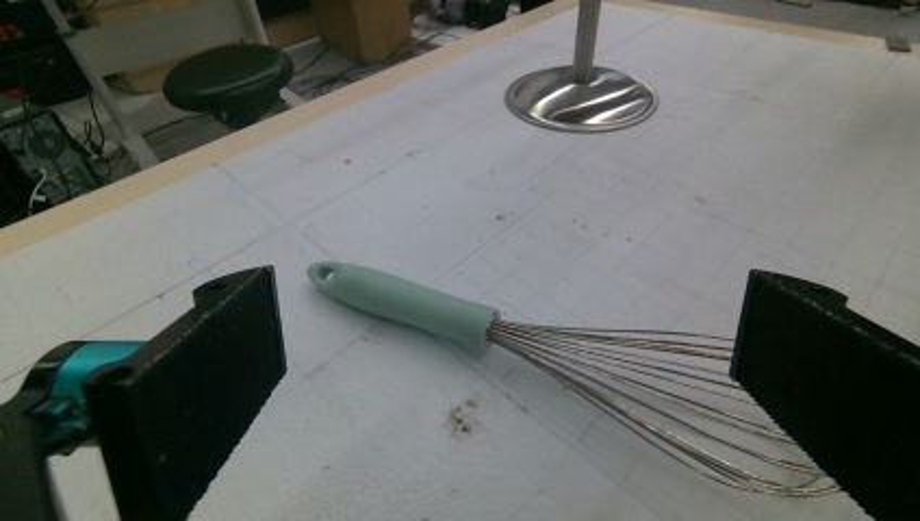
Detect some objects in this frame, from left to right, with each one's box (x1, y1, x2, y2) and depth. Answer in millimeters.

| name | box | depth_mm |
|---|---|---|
| black round stool | [163, 43, 293, 128] | 1122 |
| green handled whisk | [308, 263, 840, 497] | 232 |
| metal paper towel holder | [506, 0, 660, 132] | 462 |

